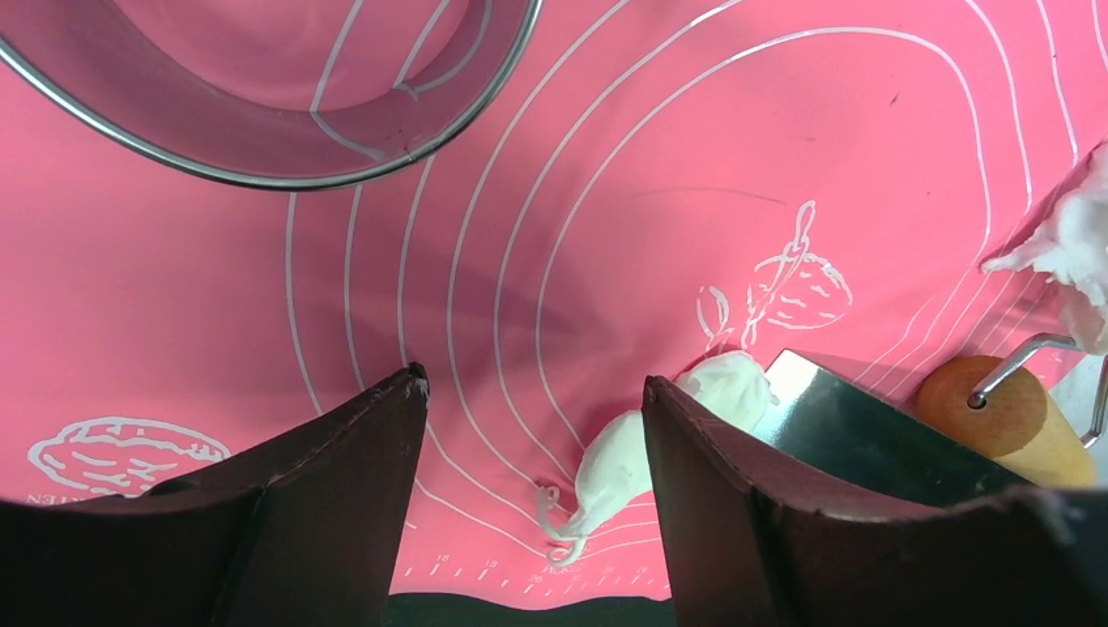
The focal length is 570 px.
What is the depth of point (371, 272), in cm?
13.0
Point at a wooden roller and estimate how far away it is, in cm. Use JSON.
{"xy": [1017, 430], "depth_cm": 19.5}
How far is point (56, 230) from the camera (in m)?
0.106
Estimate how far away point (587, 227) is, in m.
0.139
